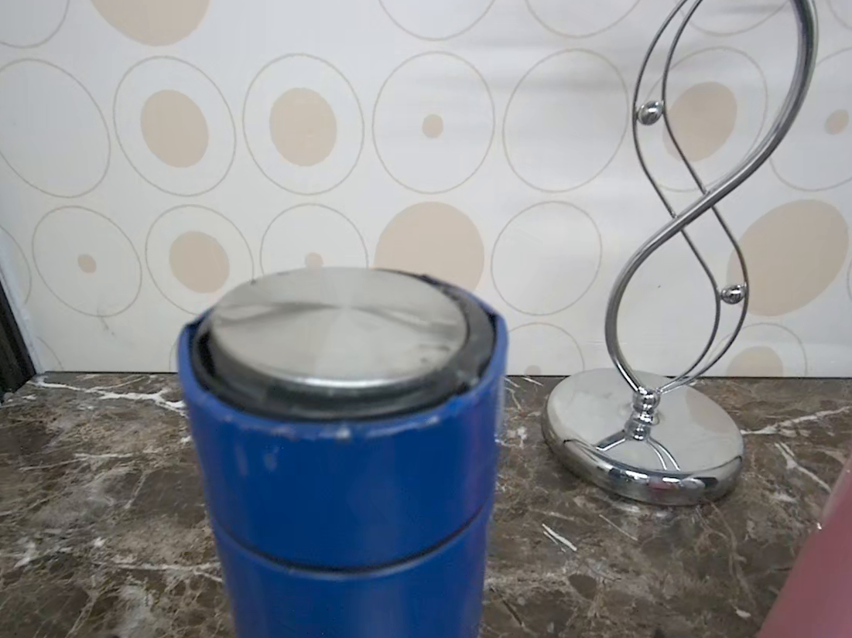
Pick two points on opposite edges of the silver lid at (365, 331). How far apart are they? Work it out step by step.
Actual span ≈ 4.7 cm
Edge pixels: (208, 323), (467, 337)
Apparent span = sqrt((467 - 208)^2 + (337 - 323)^2) = 259 px
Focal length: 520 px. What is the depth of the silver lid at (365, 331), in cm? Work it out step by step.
Depth = focal length * actual span / apparent span = 520 * 4.7 / 259 = 9.4 cm
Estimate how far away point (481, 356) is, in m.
0.090
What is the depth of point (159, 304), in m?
0.523
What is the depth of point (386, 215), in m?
0.478
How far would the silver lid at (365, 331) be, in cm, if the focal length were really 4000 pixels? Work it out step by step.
Depth = focal length * actual span / apparent span = 4000 * 4.7 / 259 = 72.6 cm
